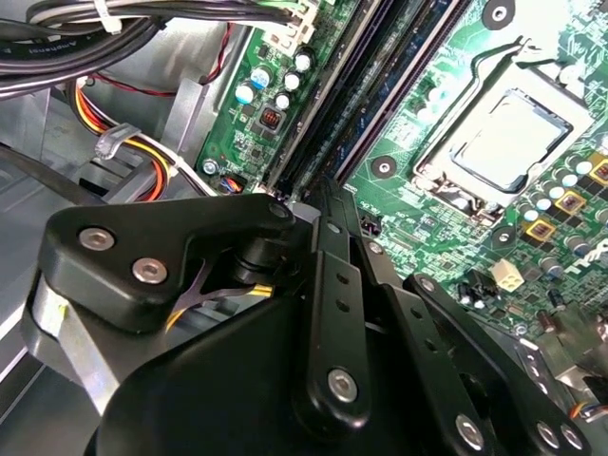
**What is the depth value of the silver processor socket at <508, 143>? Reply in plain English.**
The silver processor socket at <508, 143> has a depth from the camera of 16.3 centimeters.

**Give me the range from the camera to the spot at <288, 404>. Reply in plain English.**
From the viewpoint of this photo, the spot at <288, 404> is 6.4 centimeters away.

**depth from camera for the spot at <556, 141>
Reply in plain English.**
Measured from the camera, the spot at <556, 141> is 16.1 centimeters away.

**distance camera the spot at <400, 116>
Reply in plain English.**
The spot at <400, 116> is at a depth of 16.7 centimeters.

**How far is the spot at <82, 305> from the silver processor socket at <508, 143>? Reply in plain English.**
The spot at <82, 305> and the silver processor socket at <508, 143> are 16.9 centimeters apart.

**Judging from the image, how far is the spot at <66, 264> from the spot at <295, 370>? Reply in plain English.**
As the crow flies, the spot at <66, 264> to the spot at <295, 370> is 4.6 centimeters.

